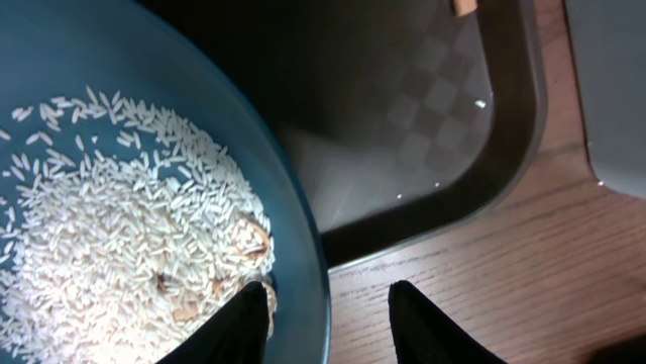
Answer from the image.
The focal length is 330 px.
The distance between the lens and point <527, 85> is 12.8 cm.
Point <421, 218> sits 14.8 cm from the camera.
Point <624, 275> lies at roughly 17.7 cm from the camera.
The distance between the camera and point <598, 194> comes out to 16.1 cm.
